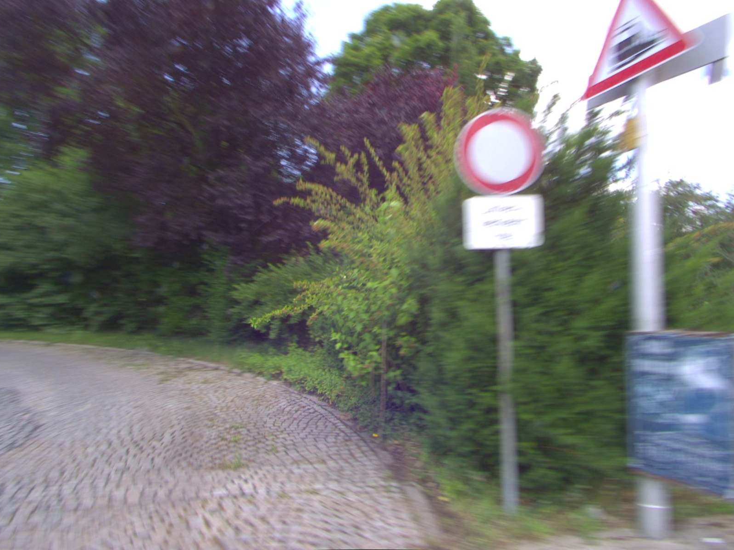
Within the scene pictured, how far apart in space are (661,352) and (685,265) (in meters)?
0.99

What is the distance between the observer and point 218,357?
1022 cm

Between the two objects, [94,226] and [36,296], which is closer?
[94,226]

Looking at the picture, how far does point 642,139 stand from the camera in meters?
2.94

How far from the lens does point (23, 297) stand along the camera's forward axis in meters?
14.7

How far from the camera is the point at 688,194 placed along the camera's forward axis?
859cm

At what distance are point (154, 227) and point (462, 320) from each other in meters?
10.2

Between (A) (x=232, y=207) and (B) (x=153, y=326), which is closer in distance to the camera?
(A) (x=232, y=207)

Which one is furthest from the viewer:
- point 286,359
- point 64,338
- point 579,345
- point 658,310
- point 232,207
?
point 64,338

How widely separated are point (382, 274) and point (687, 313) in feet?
8.96

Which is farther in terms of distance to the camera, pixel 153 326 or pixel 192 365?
pixel 153 326

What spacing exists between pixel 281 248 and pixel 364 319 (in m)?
7.11

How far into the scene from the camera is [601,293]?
10.4 ft

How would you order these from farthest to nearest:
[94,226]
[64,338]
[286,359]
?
1. [64,338]
2. [94,226]
3. [286,359]

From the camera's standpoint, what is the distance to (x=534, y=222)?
10.4 ft

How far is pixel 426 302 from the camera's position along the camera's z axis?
5.09 m

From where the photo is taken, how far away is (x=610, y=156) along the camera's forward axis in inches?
150

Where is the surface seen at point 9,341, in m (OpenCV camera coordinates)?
(-10.06, 1.81, 12.66)

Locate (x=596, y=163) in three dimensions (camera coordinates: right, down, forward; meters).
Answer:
(1.75, -0.82, 3.44)

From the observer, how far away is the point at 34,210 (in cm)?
1334

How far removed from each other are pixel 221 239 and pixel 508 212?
346 inches

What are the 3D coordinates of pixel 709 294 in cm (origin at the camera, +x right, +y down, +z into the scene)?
(270, 15, 355)

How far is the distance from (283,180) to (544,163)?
795 cm
